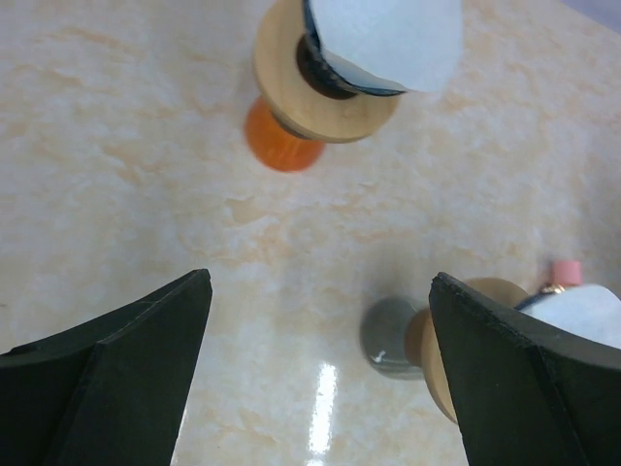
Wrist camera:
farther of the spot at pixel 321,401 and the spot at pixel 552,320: spot at pixel 321,401
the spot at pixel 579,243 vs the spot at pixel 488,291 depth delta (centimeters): 24
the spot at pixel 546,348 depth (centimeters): 8
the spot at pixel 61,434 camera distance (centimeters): 7
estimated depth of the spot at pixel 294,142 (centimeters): 38
